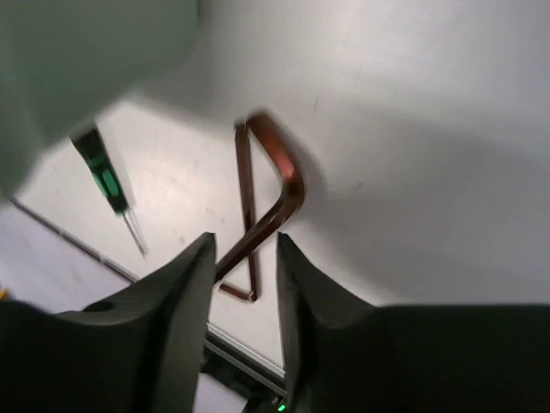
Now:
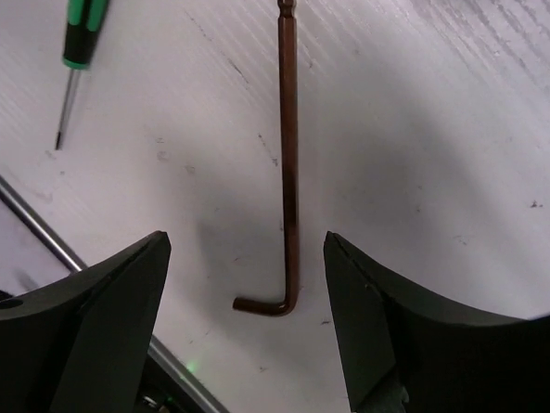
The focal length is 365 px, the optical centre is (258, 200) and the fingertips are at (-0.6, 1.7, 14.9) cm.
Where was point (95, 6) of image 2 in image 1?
[109, 184]
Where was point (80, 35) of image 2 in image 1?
[113, 200]
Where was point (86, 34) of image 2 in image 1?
[116, 198]
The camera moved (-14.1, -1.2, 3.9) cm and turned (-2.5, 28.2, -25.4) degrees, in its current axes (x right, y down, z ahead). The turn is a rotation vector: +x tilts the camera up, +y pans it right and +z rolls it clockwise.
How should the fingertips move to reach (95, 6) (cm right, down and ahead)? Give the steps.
In image 1: (109, 184)
Lens distortion: small
With the camera's turn undone = (109, 184) rotated by (2.5, -28.2, 25.4) degrees = (-136, 17)
Parallax in x = -136 - 95 = -231 px
Pixels from centre = -136 - 258 = -394 px
Depth = (focal length * move right - pixels from centre * move ahead) / parallax = (365 * (-14.1) - (-394) * 3.9) / (-231) = (-5146.5 - (-1536.6)) / (-231) = -3609.9 / (-231) = 15.6 cm
Right of the camera = (x - centre x) * depth / focal length = (95 - 258) * 15.6 / 365 = -7.0 cm
Down from the camera = (y - centre y) * depth / focal length = (6 - 200) * 15.6 / 365 = -8.3 cm
Offset = (right, down, depth) - fingertips = (-7.0, -8.3, 15.6) - (-0.6, 1.7, 14.9) = (-6.4, -10.0, 0.7) cm
Is that point where the fingertips would close? no
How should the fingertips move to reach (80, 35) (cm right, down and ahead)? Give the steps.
In image 1: (113, 200)
Lens distortion: small
With the camera's turn undone = (113, 200) rotated by (2.5, -28.2, 25.4) degrees = (-140, 40)
Parallax in x = -140 - 80 = -220 px
Pixels from centre = -140 - 258 = -398 px
Depth = (focal length * move right - pixels from centre * move ahead) / parallax = (365 * (-14.1) - (-398) * 3.9) / (-220) = (-5146.5 - (-1552.2)) / (-220) = -3594.3 / (-220) = 16.3 cm
Right of the camera = (x - centre x) * depth / focal length = (80 - 258) * 16.3 / 365 = -7.9 cm
Down from the camera = (y - centre y) * depth / focal length = (35 - 200) * 16.3 / 365 = -7.4 cm
Offset = (right, down, depth) - fingertips = (-7.9, -7.4, 16.3) - (-0.6, 1.7, 14.9) = (-7.3, -9.1, 1.4) cm
Is that point where the fingertips would close? no
